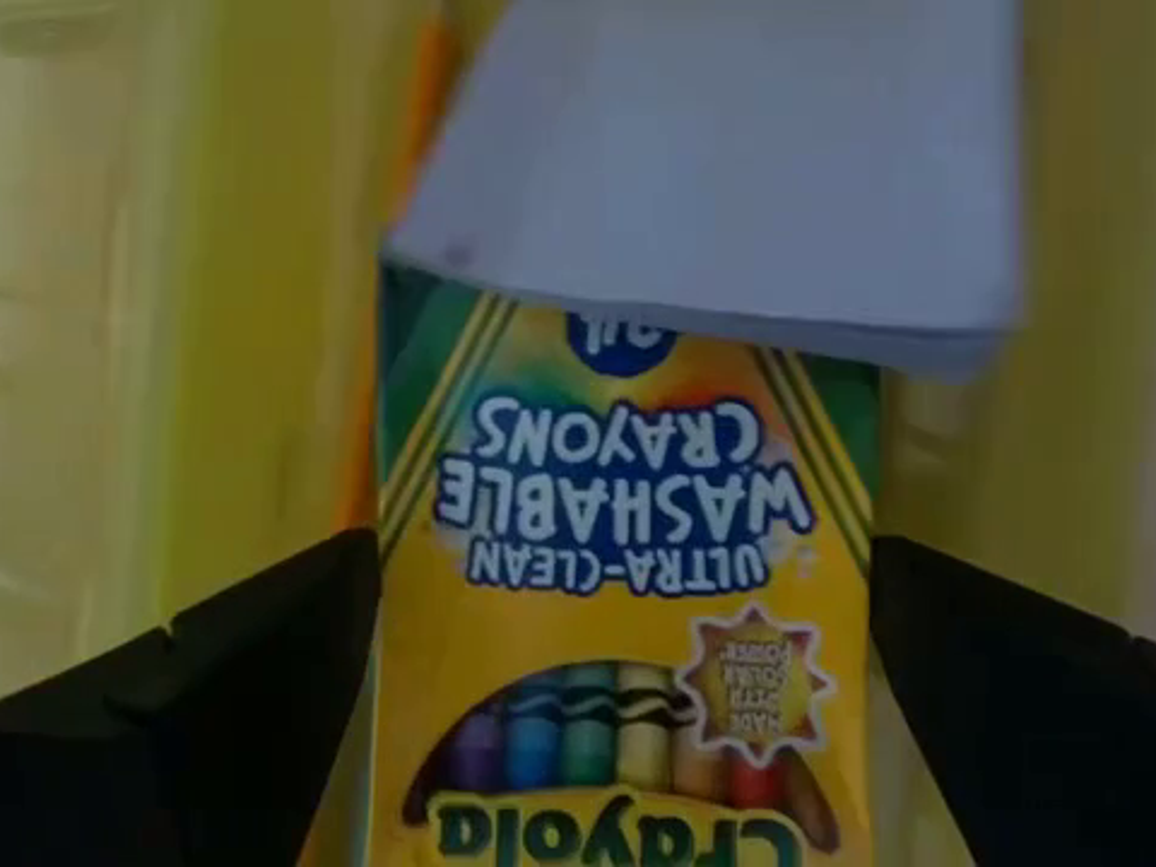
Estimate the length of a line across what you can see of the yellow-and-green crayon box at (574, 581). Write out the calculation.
Actual size: about 6.5 cm
Endpoints: (384, 581), (865, 581)
Size in pixels = 865 - 384 = 481 px
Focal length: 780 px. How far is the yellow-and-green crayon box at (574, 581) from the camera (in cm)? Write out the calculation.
Depth = focal length * actual size / size in pixels = 780 * 6.5 / 481 = 10.5 cm
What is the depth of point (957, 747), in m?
0.087
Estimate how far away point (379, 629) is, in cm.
10.4
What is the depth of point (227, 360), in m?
0.156
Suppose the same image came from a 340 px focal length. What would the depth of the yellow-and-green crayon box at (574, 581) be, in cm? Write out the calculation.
Depth = focal length * actual size / size in pixels = 340 * 6.5 / 481 = 4.6 cm
